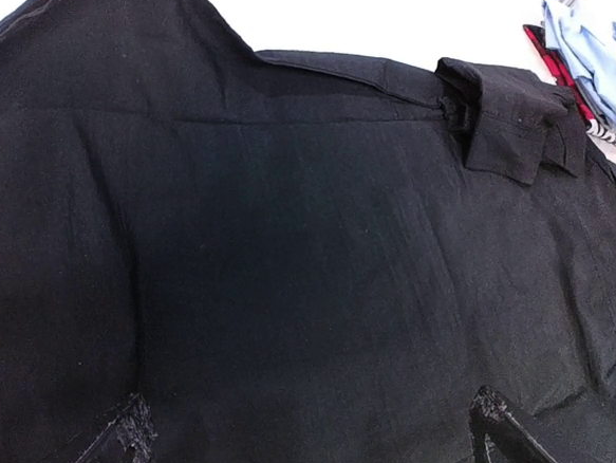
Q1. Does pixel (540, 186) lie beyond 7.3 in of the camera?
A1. yes

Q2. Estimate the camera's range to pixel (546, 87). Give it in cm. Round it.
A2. 32 cm

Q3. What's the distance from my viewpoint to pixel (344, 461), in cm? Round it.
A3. 19 cm

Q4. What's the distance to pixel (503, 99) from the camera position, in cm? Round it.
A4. 27 cm

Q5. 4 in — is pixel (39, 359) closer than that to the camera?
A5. no

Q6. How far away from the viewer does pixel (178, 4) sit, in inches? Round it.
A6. 7 in

